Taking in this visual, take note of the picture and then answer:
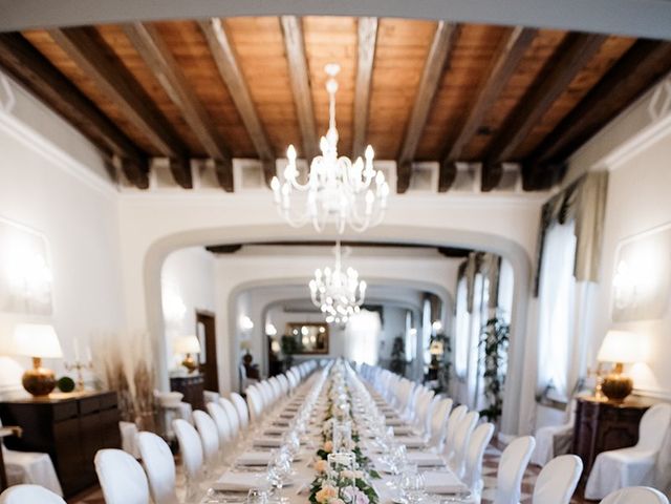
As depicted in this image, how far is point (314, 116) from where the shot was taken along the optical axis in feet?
15.2

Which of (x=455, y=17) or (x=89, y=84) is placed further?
(x=89, y=84)

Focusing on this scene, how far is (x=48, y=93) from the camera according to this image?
13.6 ft

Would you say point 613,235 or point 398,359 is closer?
point 613,235

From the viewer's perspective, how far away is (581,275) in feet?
15.9

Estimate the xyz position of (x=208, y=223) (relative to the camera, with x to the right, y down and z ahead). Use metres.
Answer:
(-1.76, -0.40, 6.25)

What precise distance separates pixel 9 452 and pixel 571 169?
21.4ft

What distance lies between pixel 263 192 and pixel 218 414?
10.5 feet

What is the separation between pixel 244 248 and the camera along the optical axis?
10.5 metres

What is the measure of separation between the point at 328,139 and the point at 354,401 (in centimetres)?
302

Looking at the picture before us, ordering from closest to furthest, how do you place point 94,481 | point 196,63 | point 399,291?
1. point 196,63
2. point 94,481
3. point 399,291

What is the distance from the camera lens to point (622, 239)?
14.8ft

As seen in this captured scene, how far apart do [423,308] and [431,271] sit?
4.67 m

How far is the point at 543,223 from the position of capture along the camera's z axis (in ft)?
19.6

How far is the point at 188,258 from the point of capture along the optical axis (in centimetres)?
871

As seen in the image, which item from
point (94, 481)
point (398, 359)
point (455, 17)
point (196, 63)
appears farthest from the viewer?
point (398, 359)

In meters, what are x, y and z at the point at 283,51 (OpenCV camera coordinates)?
(-0.40, -1.53, 3.47)

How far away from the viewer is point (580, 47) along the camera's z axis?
3.13 meters

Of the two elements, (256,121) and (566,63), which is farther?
(256,121)

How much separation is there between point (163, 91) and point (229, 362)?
24.5 feet

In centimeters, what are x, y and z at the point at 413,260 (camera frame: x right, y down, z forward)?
(187, 21, 1078)

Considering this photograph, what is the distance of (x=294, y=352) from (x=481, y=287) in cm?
1184

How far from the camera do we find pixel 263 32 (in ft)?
10.5
